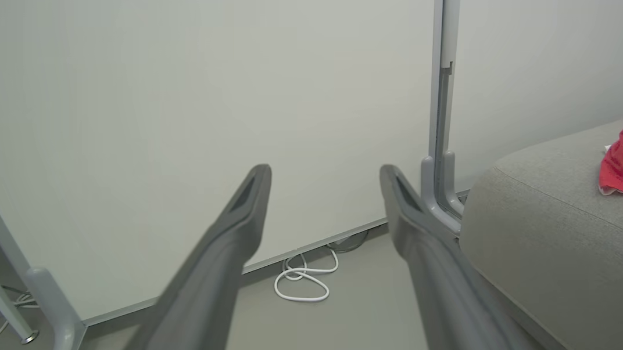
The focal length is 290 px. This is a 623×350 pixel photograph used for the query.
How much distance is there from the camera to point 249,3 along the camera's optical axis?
52.3 centimetres

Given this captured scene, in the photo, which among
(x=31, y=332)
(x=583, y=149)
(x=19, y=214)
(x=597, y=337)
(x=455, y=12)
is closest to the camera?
(x=597, y=337)

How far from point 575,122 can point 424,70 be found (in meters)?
0.773

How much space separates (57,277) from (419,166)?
0.905 m

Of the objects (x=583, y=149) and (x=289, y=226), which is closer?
(x=583, y=149)

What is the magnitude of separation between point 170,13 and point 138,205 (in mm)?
386

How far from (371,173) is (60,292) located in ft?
2.488

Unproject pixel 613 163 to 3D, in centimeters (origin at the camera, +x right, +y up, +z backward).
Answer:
(46.2, 1.5, -38.3)

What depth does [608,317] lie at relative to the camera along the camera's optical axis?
1.135 ft

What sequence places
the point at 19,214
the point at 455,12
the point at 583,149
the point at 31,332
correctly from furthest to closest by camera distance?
the point at 31,332 → the point at 455,12 → the point at 19,214 → the point at 583,149

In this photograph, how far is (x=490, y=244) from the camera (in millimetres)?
530

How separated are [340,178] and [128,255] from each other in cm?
51.0

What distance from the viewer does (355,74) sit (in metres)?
0.641

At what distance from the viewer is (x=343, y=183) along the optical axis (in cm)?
75.5

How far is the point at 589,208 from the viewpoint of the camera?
0.373 metres

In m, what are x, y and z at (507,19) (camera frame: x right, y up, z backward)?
(0.543, 0.431, -0.701)

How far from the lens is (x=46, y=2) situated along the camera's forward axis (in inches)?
17.32

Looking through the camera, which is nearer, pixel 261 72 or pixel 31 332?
pixel 261 72

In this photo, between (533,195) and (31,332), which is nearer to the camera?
(533,195)

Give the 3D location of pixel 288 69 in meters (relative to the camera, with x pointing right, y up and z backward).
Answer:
(-0.048, 0.225, -0.594)

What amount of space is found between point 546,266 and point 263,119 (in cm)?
58.1

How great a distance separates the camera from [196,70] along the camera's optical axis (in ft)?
1.786

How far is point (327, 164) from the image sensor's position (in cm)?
71.6
